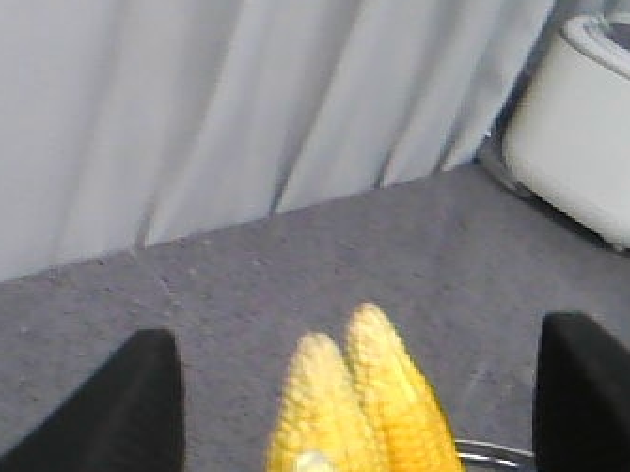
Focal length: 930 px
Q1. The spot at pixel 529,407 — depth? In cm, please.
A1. Approximately 66.7 cm

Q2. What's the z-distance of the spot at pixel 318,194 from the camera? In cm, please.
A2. Approximately 78.9 cm

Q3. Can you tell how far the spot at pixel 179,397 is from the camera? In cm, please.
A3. Approximately 12.0 cm

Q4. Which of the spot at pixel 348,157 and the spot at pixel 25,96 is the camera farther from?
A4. The spot at pixel 348,157

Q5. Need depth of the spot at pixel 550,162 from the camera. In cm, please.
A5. Approximately 86.6 cm

